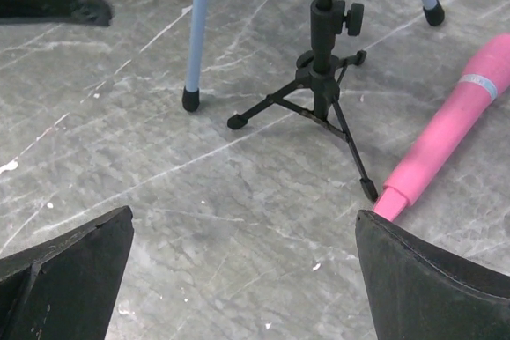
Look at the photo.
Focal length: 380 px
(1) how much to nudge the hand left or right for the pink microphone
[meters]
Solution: right: 0.231
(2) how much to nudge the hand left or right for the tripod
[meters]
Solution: right: 0.056
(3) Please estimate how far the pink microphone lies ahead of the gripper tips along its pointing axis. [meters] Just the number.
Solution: 0.227
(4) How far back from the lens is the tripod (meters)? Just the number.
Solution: 0.311
